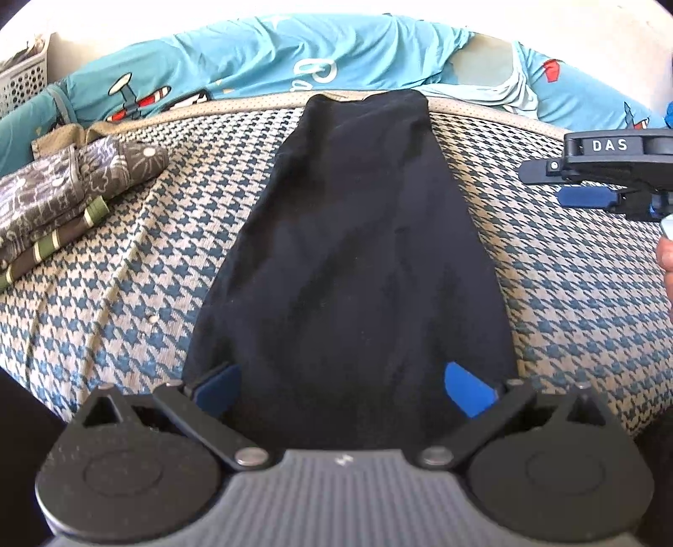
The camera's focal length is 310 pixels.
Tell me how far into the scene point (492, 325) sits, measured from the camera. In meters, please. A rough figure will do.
0.20 m from the camera.
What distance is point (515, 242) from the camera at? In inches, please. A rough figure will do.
Roughly 11 in from the viewpoint.
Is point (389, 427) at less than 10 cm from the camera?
no
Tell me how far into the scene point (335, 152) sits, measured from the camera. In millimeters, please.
Point (335, 152) sits about 313 mm away.
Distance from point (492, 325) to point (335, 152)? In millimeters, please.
Estimated: 234 mm.
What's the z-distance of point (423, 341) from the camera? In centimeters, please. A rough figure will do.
It's about 19 cm away.
